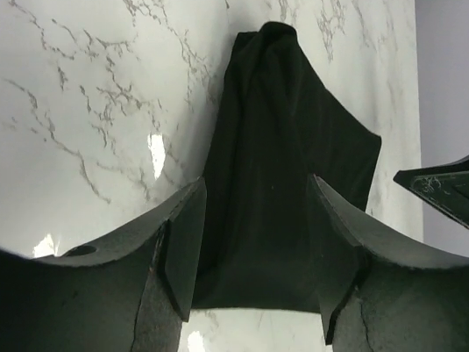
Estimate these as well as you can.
Does reaching the dark cloth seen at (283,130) mean moving the hand left or right?
Answer:
Right.
If the end effector travels 3.1 cm straight along where it's pointed, does it stop short of the dark cloth? True or false?
Answer:
True.
